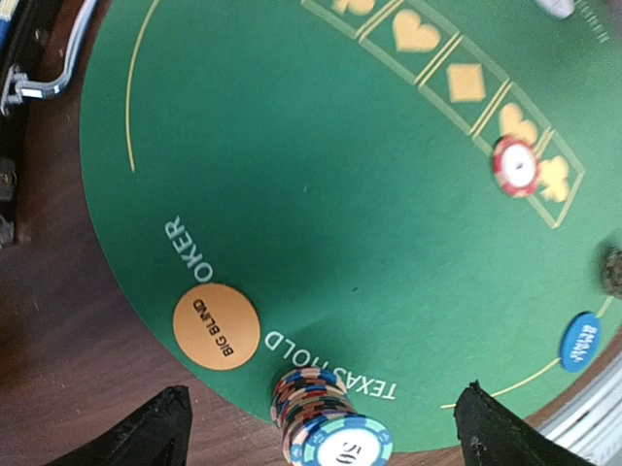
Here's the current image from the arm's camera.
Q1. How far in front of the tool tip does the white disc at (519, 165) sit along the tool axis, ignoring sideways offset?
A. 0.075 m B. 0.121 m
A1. B

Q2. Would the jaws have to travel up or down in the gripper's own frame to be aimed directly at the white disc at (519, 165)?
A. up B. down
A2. A

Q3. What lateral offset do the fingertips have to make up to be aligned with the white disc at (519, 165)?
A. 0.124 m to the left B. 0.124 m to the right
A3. B

